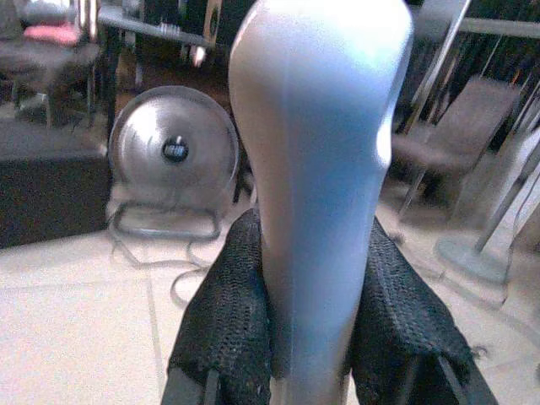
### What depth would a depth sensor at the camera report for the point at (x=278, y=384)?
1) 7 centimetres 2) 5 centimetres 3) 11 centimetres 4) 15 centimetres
1

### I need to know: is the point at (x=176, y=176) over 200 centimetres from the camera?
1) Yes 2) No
2

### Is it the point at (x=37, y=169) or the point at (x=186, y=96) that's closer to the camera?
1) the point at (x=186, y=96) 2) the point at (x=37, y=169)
2

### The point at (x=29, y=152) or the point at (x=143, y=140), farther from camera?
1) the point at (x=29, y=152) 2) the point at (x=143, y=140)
2

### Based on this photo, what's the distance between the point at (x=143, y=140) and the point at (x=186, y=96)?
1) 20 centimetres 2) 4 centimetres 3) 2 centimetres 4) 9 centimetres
1

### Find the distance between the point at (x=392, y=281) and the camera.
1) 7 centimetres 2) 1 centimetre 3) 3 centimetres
1

